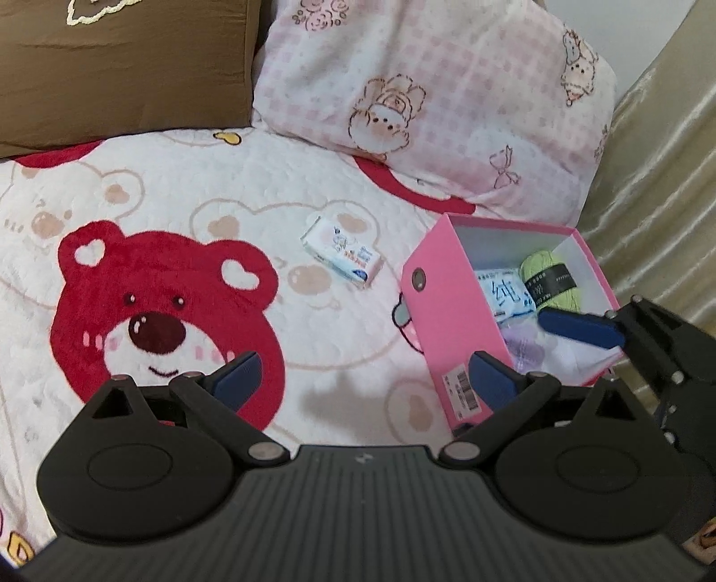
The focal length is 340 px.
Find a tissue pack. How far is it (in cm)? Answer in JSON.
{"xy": [503, 293], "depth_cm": 41.3}
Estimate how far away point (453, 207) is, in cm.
50.5
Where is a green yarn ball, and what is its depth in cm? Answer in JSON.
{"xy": [552, 279], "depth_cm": 41.1}
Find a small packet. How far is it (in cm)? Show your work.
Pixel: (342, 256)
Edge pixels: (309, 226), (374, 276)
Apparent span = √((374 − 309)² + (276 − 226)²) = 82 px
True span ≈ 8.9 cm
Depth = focal length × true span / apparent span = 340 × 8.9 / 82 = 36.9 cm
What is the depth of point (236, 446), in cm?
6.1
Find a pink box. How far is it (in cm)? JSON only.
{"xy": [441, 323], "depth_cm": 31.7}
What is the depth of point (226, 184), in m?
0.355
